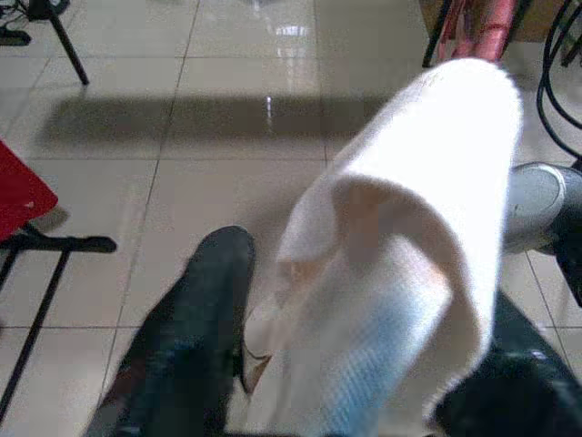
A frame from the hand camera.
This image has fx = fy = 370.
Query: What distance is there between the spot at (54, 287) and the spot at (205, 316)? Measure in centimetres. No need to be exact. Digits only.
Result: 109
Query: Camera distance of the spot at (54, 287)? Measure in centimetres. No need to be exact. Digits only.
Result: 95
Query: How far from the camera would you say the spot at (37, 323) is? Measure in centimetres. No need to be exact. Digits only.
Result: 91
Query: Range to the spot at (205, 316)? Measure in centimetres. No need to be exact. Digits only.
Result: 6
Query: How far are the spot at (124, 255) and the spot at (563, 176) from each other? Measure in centimetres. No need to be exact. Digits only.
Result: 98
Query: Depth of the spot at (124, 255) minus depth of the spot at (563, 176)? Measure in centimetres. No need to be exact. Digits only.
Result: 69
Query: What distance is the spot at (119, 319) from the camera at? Measure in centimetres. No need to be exact. Digits only.
Result: 93
